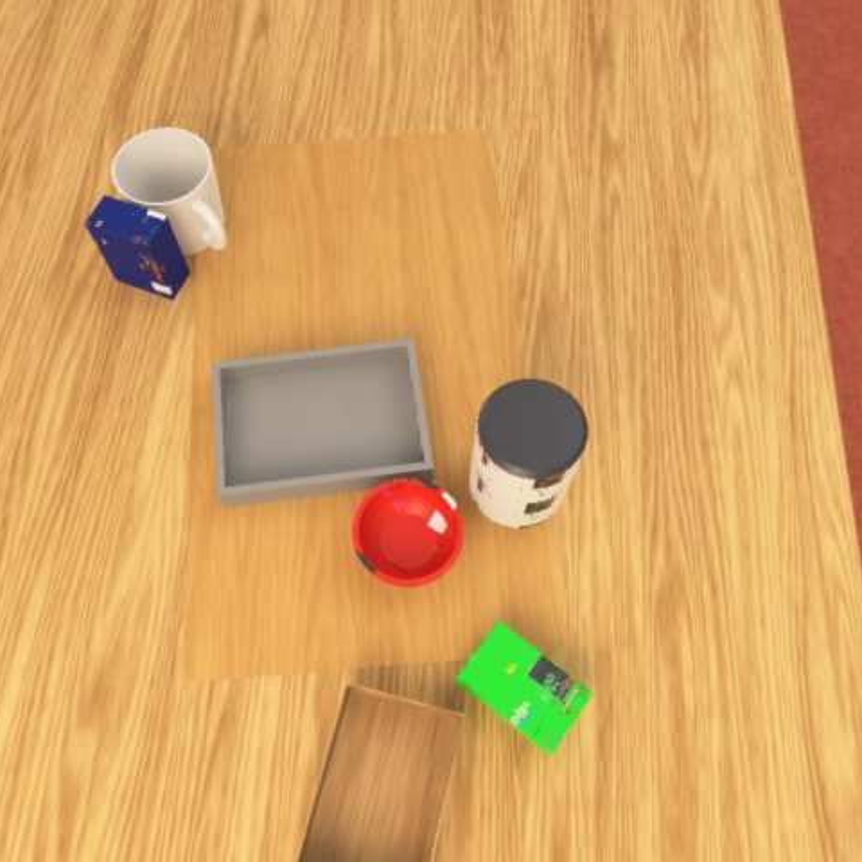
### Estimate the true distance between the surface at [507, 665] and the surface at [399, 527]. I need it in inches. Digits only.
5

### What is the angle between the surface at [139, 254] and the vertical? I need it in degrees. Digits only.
0

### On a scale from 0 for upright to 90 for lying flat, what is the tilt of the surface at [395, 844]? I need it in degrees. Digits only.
90

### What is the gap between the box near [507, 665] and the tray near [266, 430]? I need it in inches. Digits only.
5

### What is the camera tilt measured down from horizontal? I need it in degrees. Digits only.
65

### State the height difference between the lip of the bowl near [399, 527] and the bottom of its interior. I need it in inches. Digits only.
1

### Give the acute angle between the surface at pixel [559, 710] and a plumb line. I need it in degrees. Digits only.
90

